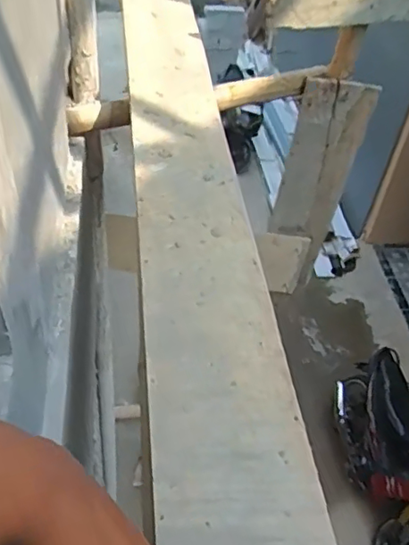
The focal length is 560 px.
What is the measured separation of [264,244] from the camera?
5.905 feet

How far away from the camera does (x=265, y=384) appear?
2.096 ft

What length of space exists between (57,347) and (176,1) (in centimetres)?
103.8

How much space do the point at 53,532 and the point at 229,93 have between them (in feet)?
4.174

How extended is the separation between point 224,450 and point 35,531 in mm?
332

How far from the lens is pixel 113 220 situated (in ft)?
6.095

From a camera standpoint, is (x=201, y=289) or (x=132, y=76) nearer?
(x=201, y=289)

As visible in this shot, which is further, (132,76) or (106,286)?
(106,286)

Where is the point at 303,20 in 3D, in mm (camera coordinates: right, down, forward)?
(215, -552, 1283)

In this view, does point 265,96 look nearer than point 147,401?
No

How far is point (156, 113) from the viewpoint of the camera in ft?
3.497

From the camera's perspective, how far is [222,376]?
0.642 m

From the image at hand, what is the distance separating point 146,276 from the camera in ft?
2.480

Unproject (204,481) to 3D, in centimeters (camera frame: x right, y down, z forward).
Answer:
(0.0, 20.9, 54.3)

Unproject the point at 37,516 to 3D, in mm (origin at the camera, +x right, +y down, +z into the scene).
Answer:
(-81, 118, 257)

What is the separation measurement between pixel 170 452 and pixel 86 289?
100.6 cm

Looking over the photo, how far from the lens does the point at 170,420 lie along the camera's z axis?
588 mm

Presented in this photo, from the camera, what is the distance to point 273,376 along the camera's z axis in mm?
650

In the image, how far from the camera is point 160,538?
0.496 meters

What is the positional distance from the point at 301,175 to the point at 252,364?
42.52 inches

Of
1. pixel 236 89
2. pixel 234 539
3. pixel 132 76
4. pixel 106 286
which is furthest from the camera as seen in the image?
pixel 106 286

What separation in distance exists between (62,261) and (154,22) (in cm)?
77.8

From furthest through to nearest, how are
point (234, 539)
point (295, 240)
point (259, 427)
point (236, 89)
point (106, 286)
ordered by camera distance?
point (106, 286) > point (295, 240) > point (236, 89) > point (259, 427) > point (234, 539)
